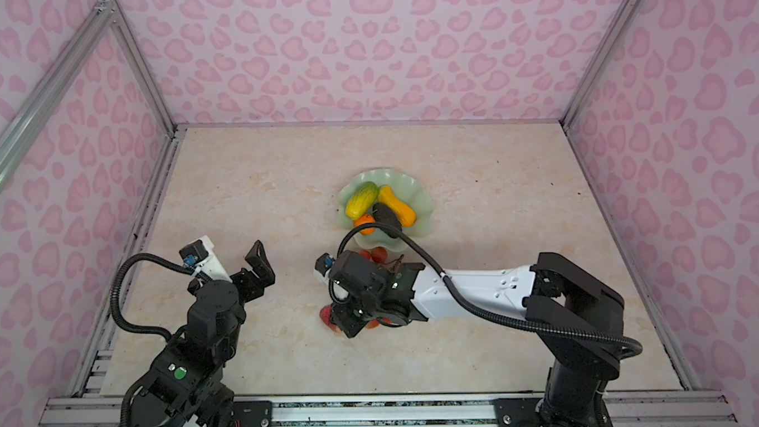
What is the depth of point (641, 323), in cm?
87.0
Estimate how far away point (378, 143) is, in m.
1.20
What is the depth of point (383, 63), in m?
1.11
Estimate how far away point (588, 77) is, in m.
1.13
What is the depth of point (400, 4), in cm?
99.0
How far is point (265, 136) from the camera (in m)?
1.22
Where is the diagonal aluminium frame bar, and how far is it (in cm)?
(44, 90), 74.7 cm
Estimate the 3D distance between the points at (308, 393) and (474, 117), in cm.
87.6
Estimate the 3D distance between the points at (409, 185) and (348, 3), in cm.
46.6
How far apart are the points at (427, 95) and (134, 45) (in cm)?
78.5
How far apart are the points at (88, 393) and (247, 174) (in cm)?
57.1
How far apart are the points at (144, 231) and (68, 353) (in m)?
0.29
